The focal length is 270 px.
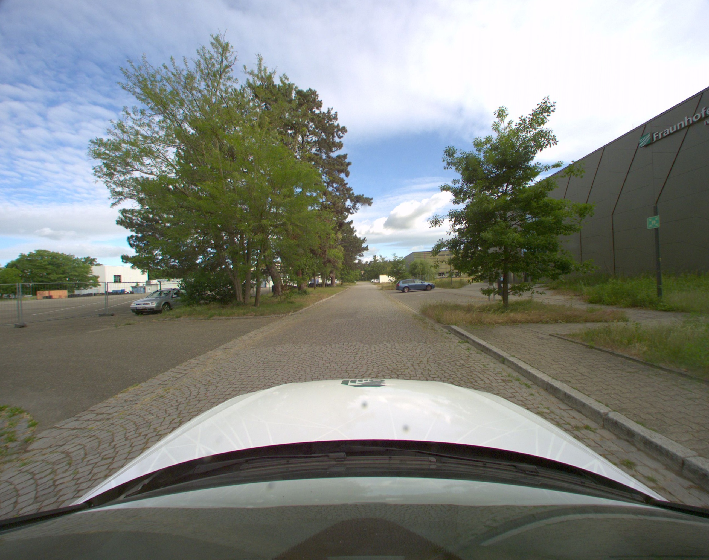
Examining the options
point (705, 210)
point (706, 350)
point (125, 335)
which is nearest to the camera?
point (706, 350)

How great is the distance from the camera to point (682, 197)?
47.4ft

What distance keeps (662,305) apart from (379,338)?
32.2 feet

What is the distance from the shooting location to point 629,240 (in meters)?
17.5

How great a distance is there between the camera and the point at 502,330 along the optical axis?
675 cm

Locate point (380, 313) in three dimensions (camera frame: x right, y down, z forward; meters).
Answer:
(0.99, 1.59, 12.29)

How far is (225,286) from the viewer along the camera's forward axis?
15294 millimetres

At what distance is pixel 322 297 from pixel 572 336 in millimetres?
21284

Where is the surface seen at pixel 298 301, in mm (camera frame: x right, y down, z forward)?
(-4635, 1686, 20019)

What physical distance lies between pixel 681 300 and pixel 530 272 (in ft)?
16.4

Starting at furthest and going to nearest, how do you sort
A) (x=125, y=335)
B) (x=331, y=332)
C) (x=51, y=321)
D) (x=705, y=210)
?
1. (x=51, y=321)
2. (x=705, y=210)
3. (x=125, y=335)
4. (x=331, y=332)

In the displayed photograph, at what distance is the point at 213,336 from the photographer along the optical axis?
27.9ft

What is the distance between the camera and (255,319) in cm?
1249

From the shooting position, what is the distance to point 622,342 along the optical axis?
474 centimetres

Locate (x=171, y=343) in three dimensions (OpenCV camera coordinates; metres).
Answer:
(-5.35, 1.81, 7.53)

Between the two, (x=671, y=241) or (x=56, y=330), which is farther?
(x=671, y=241)

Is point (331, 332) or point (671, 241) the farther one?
point (671, 241)

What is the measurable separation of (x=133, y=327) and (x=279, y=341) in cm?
879

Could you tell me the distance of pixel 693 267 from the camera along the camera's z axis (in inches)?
553

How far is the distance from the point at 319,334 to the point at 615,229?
2226cm

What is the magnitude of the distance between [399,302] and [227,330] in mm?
12467

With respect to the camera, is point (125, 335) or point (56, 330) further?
point (56, 330)

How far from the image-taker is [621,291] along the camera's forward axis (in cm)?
1075
